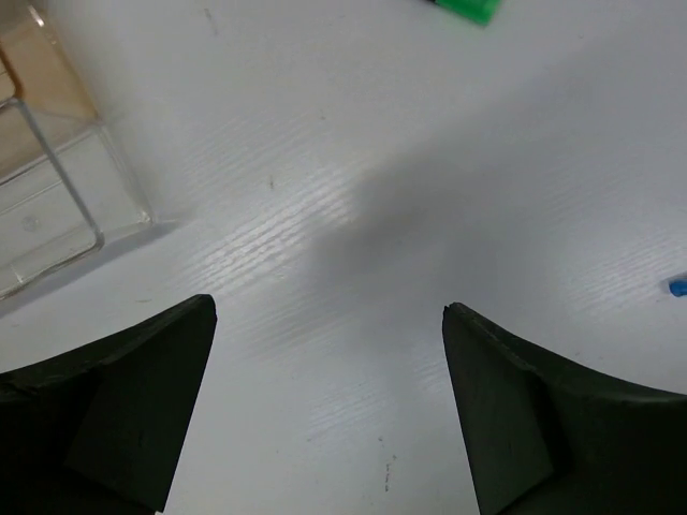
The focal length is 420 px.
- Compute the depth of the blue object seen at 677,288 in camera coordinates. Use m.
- The camera's distance to the blue object seen at 677,288 comes out to 0.250 m.
